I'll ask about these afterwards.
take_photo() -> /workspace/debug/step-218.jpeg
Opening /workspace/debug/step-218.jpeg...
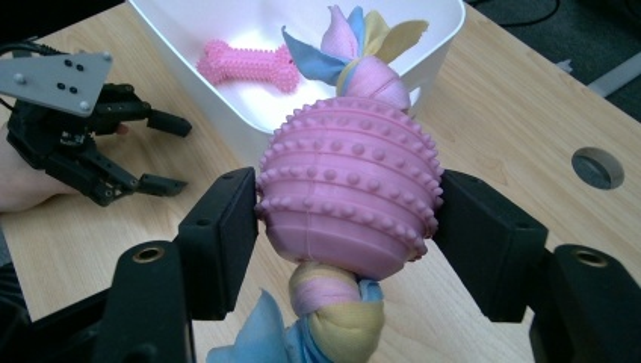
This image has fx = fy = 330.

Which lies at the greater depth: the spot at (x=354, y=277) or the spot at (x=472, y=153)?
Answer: the spot at (x=472, y=153)
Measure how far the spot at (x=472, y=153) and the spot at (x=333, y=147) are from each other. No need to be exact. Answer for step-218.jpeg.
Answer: approximately 31 cm
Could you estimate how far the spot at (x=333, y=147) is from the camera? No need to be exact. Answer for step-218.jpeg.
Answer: approximately 8 cm
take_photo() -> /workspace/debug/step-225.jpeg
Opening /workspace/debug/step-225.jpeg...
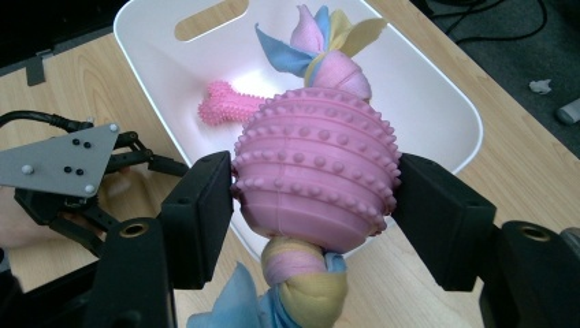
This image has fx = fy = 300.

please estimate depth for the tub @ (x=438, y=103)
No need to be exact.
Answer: approximately 22 cm
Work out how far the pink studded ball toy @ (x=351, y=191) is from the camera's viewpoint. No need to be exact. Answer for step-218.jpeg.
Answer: approximately 8 cm
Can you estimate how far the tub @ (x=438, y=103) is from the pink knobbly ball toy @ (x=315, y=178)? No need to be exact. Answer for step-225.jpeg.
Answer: approximately 19 cm
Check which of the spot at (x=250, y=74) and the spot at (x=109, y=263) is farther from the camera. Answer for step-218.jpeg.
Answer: the spot at (x=250, y=74)
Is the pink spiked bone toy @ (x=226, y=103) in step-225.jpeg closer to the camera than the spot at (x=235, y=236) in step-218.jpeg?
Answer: no
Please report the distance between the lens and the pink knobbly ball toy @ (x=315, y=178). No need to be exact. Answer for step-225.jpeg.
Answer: approximately 8 cm
